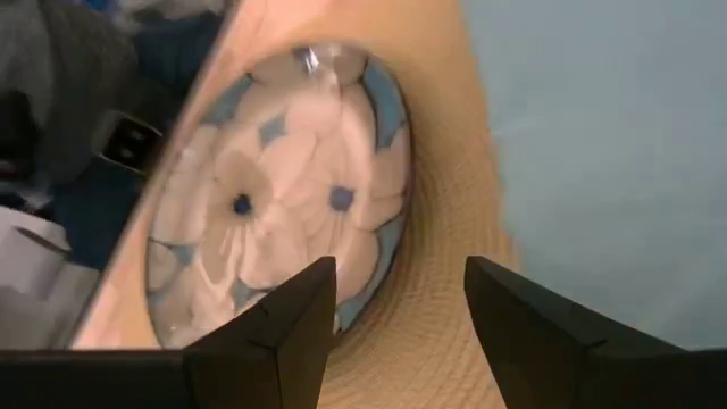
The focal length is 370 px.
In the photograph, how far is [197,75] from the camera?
72.6cm

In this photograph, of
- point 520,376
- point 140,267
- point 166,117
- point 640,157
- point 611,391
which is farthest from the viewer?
point 166,117

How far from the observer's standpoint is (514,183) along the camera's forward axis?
16.7 cm

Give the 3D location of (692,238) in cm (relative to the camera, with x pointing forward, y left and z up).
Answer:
(12.9, -11.5, -1.1)

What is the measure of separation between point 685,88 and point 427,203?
11.5cm

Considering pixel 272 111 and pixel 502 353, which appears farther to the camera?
pixel 272 111

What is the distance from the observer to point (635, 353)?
0.054m

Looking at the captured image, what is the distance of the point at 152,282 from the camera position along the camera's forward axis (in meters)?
0.234

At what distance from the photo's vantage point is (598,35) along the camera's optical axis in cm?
17.1

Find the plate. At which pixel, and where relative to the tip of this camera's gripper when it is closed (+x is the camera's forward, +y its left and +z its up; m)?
[273,205], offset (0.124, 0.069, 0.019)

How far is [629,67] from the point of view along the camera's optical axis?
0.520ft

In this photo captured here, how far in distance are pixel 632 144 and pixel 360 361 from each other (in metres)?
0.153

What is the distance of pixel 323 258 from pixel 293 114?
166 millimetres

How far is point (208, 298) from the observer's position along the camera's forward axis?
0.229 metres

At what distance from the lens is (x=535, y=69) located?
0.180m

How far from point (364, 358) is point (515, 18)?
19.4 cm

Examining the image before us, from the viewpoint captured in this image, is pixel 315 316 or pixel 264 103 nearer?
pixel 315 316

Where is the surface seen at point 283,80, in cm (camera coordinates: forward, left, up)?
(25.2, 5.6, 8.6)
